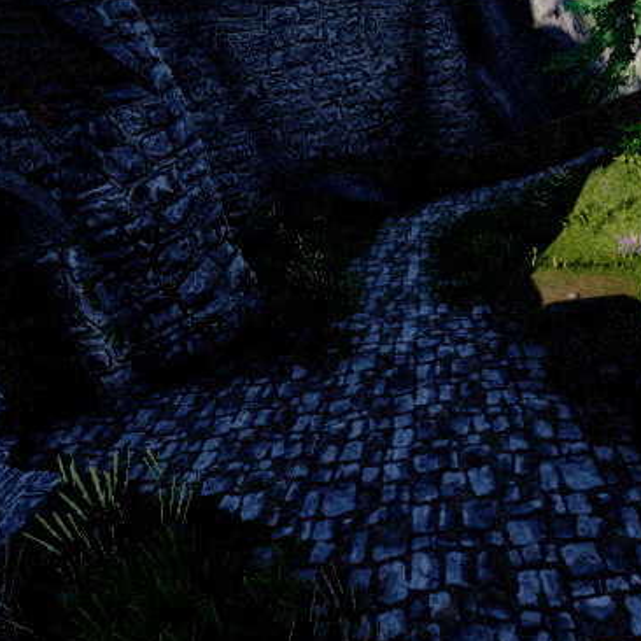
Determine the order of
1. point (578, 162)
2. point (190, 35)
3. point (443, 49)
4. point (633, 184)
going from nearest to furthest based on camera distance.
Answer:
point (633, 184) → point (578, 162) → point (190, 35) → point (443, 49)

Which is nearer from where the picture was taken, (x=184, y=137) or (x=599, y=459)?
(x=599, y=459)

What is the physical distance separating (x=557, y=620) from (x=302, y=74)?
16405mm

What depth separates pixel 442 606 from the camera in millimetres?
5485

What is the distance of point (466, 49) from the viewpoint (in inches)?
718

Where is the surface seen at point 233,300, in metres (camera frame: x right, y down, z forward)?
(-1.71, -0.48, 11.79)

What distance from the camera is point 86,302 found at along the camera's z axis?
9.35 meters

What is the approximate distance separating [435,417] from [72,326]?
5.92 meters

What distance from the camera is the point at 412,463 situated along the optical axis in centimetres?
718

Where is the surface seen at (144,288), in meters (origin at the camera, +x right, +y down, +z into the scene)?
(-3.04, -0.64, 10.32)

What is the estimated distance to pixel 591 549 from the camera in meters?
5.52

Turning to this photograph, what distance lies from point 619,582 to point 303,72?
16329 mm

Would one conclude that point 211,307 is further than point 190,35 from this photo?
No

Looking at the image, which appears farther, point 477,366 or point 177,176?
point 177,176

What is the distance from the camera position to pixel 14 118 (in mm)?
8115

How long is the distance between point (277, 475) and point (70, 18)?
7.73 m

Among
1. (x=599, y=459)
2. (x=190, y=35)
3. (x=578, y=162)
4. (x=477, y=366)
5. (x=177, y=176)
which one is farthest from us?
(x=190, y=35)

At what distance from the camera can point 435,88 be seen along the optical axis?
1824 cm

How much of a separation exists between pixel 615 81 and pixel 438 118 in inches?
239

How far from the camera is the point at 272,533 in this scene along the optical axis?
6.92 m

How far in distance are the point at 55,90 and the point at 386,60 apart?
1235 centimetres

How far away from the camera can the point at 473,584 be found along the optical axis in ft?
18.4

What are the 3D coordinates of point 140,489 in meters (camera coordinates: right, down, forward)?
(-2.30, 2.14, 8.17)
